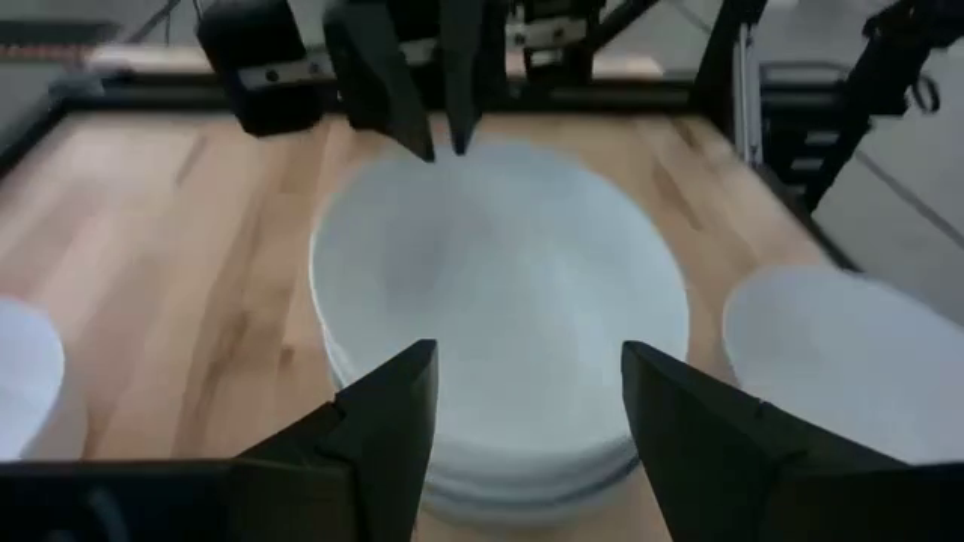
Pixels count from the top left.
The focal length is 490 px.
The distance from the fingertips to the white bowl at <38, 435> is 0.246 metres.
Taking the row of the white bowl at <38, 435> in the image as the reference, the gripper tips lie above it.
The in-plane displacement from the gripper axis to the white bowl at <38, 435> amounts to 0.214 metres to the left and 0.088 metres down.
